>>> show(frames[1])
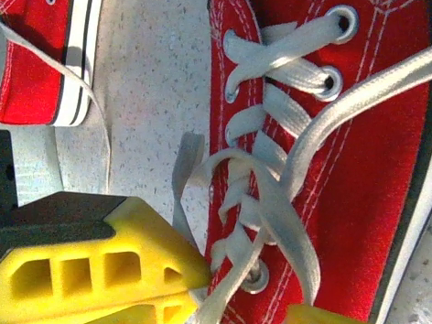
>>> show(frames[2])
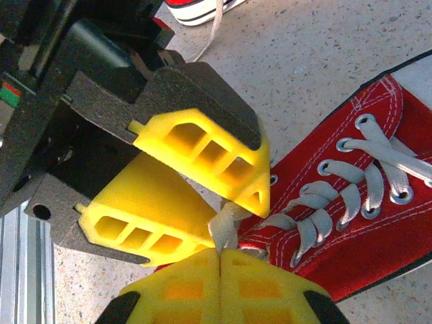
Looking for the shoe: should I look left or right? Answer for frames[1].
Left
